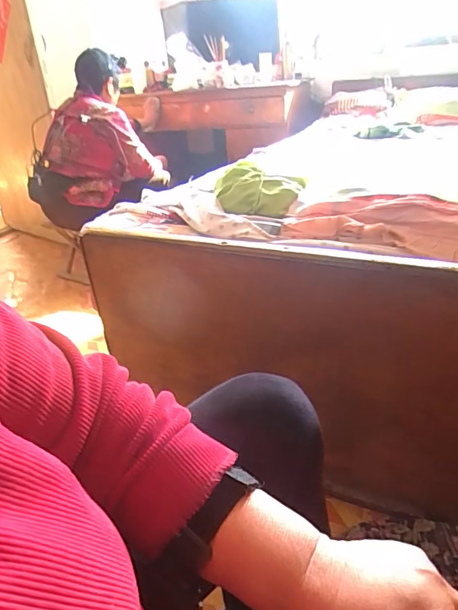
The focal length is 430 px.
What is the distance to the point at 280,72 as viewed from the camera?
1912mm

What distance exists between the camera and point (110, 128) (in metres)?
1.871

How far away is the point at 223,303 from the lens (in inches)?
33.13

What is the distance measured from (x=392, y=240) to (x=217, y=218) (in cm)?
33.6

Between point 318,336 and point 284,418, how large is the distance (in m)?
0.325

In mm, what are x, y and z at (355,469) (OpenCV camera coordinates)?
(262, 341, 902)

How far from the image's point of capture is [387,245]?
71.9 centimetres

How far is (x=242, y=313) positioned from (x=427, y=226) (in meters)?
0.357

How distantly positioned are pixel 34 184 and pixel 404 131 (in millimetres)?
1639

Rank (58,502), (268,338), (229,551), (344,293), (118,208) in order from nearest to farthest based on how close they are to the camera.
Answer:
(58,502), (229,551), (344,293), (268,338), (118,208)

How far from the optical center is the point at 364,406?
0.828 meters

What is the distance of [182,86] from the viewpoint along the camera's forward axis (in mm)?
2492

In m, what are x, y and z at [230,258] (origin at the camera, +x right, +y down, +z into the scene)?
(0.003, -0.082, 0.760)

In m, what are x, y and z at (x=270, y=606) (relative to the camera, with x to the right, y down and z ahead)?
(0.027, 0.192, 0.277)

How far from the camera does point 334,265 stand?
0.692 meters

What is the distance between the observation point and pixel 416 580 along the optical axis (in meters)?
0.262

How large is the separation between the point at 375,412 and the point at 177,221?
548 mm

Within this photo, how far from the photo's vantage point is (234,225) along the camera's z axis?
2.743 feet

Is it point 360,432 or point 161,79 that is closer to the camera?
point 360,432

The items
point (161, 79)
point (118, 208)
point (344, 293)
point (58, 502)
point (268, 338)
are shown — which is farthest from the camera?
point (161, 79)

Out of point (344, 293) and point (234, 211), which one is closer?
point (344, 293)

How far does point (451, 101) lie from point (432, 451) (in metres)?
2.270

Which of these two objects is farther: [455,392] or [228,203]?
[228,203]
